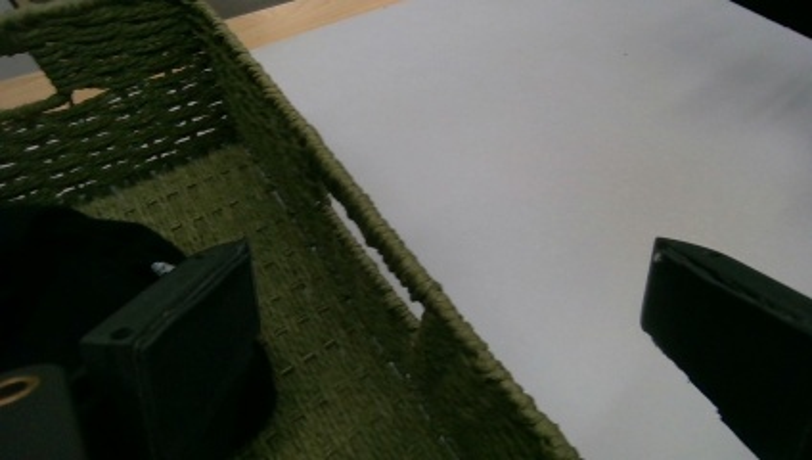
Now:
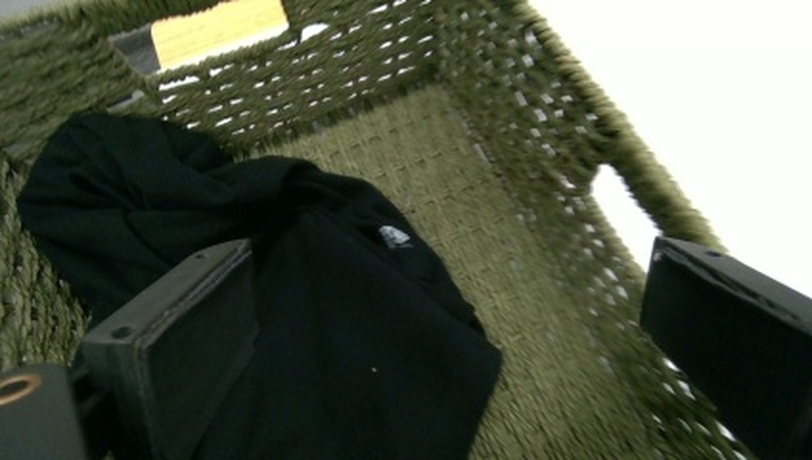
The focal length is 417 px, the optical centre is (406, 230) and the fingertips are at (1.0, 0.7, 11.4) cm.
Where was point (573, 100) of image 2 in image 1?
[281, 122]
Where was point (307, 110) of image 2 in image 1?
[99, 173]
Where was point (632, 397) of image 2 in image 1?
[415, 391]
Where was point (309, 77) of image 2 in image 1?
[93, 139]
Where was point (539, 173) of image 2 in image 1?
[301, 199]
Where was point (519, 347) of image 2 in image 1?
[309, 365]
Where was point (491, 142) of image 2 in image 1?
[281, 185]
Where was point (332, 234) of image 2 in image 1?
[91, 274]
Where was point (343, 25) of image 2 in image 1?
[120, 90]
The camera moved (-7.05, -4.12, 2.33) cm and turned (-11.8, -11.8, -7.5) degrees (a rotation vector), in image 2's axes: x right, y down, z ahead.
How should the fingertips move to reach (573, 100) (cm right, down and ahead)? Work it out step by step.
Same point in image 1: (281, 122)
Lens distortion: small
With the camera's turn undone = (281, 122) rotated by (11.8, 11.8, 7.5) degrees = (385, 19)
Parallax in x = 385 - 573 = -188 px
Pixels from centre = 385 - 406 = -21 px
Depth = (focal length × move right - pixels from centre × move ahead) / parallax = (417 × (-7.05) - (-21) × 2.33) / (-188) = (-2939.85 - (-48.93)) / (-188) = -2890.92 / (-188) = 15.4 cm
Right of the camera = (x - centre x) × depth / focal length = (573 - 406) × 15.4 / 417 = 6.2 cm
Down from the camera = (y - centre y) × depth / focal length = (100 - 230) × 15.4 / 417 = -4.8 cm
From the fingertips = (right, down, depth) - fingertips = (6.2, -4.8, 15.4) - (1.0, 0.7, 11.4) = (5.2, -5.5, 4.0) cm
Between the fingers? no
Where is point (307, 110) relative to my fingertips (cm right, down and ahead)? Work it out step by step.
Same point in image 1: (99, 173)
Lens distortion: small
With the camera's turn undone = (99, 173) rotated by (11.8, 11.8, 7.5) degrees = (217, 61)
Parallax in x = 217 - 307 = -90 px
Pixels from centre = 217 - 406 = -189 px
Depth = (focal length × move right - pixels from centre × move ahead) / parallax = (417 × (-7.05) - (-189) × 2.33) / (-90) = (-2939.85 - (-440.37)) / (-90) = -2499.48 / (-90) = 27.8 cm
Right of the camera = (x - centre x) × depth / focal length = (307 - 406) × 27.8 / 417 = -6.6 cm
Down from the camera = (y - centre y) × depth / focal length = (110 - 230) × 27.8 / 417 = -8.0 cm
From the fingertips = (right, down, depth) - fingertips = (-6.6, -8.0, 27.8) - (1.0, 0.7, 11.4) = (-7.6, -8.7, 16.4) cm
Between the fingers? no
